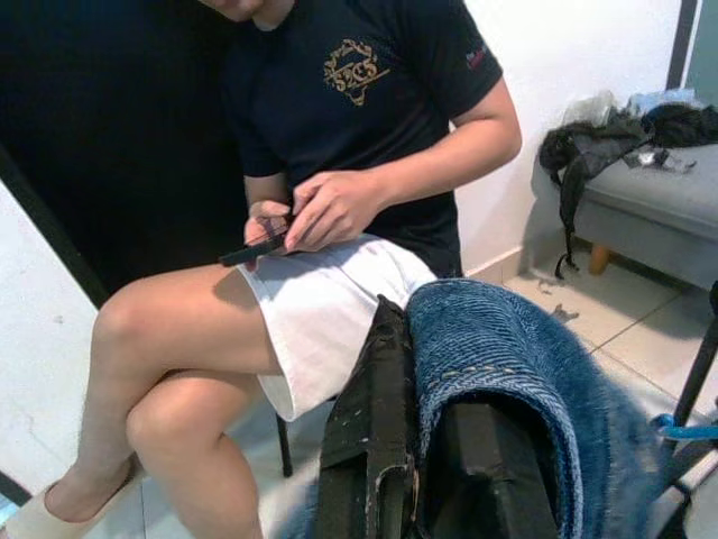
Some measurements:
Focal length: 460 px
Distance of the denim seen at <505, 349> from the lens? 0.069 metres
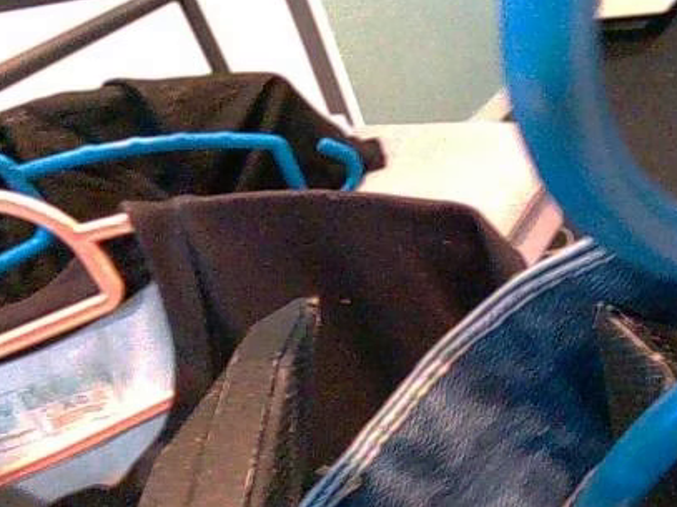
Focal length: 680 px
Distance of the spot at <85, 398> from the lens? 0.286 metres
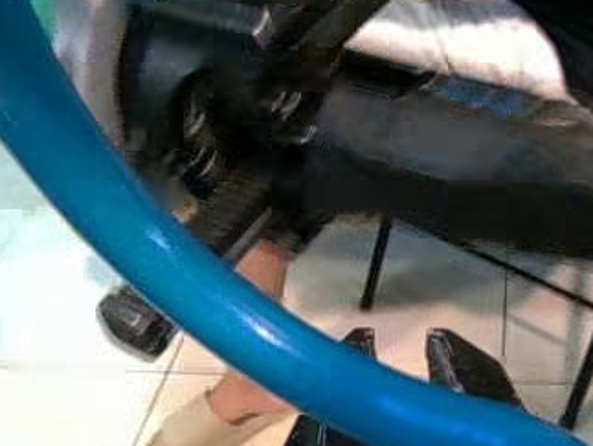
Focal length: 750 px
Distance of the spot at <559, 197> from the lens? 0.096 metres
